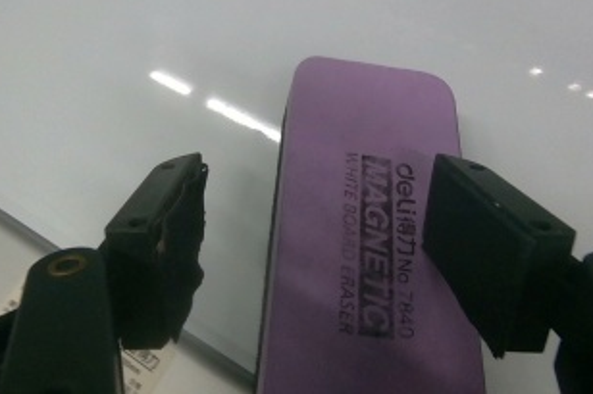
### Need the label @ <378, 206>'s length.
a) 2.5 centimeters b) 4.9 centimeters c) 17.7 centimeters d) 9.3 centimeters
b

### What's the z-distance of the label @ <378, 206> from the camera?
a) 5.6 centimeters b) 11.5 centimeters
b

